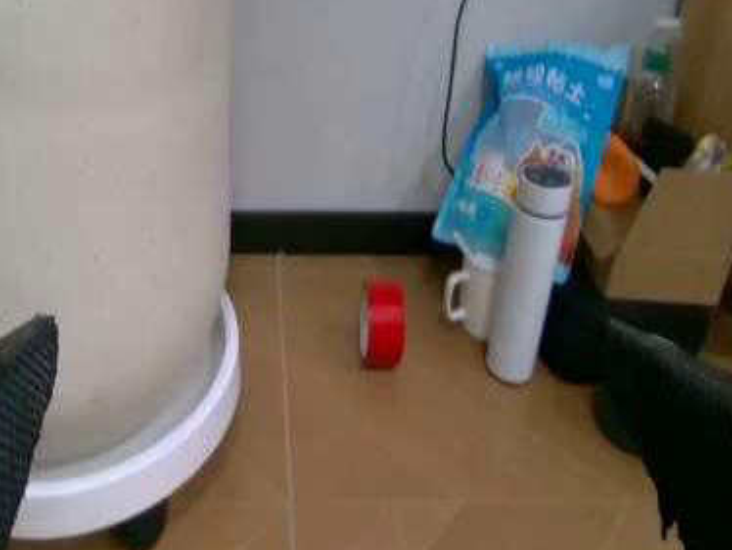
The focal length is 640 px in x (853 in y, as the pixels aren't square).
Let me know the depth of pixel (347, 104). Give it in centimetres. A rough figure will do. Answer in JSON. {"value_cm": 105}
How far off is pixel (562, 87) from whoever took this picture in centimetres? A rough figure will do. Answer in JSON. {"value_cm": 97}
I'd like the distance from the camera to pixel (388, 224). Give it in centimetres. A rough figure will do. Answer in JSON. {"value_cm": 112}
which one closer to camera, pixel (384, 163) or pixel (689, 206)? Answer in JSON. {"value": "pixel (689, 206)"}
